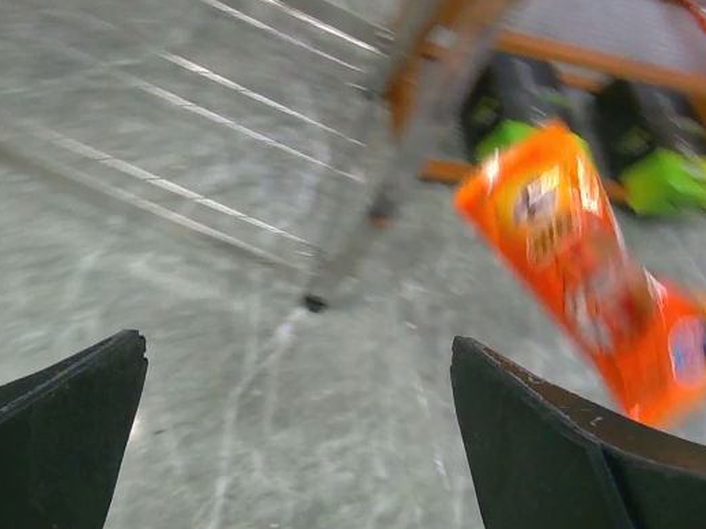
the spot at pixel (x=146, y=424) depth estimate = 38cm.
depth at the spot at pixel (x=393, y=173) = 34cm.
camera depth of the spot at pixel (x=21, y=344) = 37cm.
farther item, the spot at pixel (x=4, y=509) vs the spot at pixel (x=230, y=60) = The spot at pixel (x=230, y=60).
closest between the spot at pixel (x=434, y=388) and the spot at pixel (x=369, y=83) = The spot at pixel (x=434, y=388).
